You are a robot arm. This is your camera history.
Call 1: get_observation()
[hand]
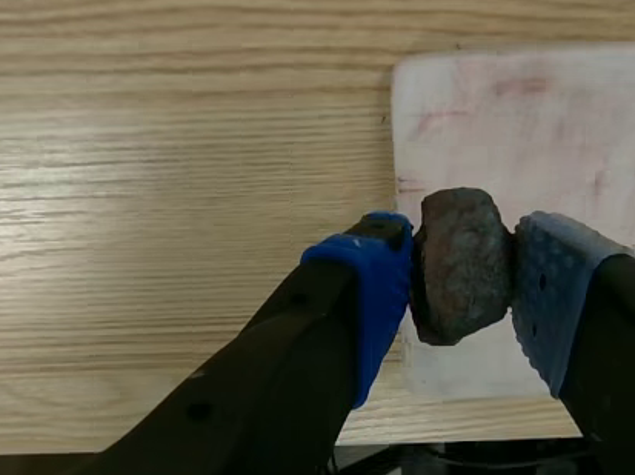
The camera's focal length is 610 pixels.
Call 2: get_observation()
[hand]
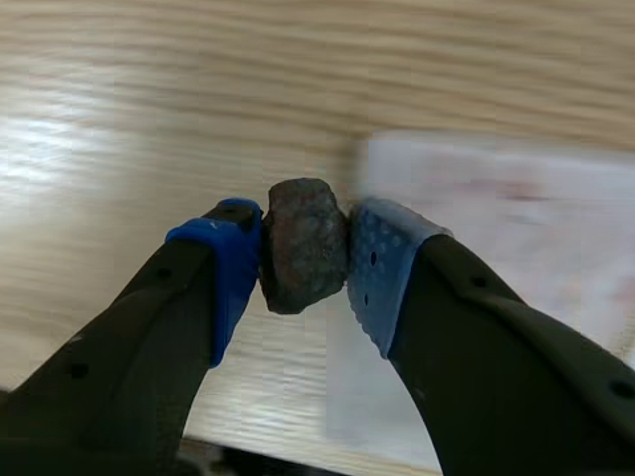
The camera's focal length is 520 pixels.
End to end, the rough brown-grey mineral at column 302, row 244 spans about 0.03 m.
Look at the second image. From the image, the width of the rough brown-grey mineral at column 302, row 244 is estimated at 0.02 m.
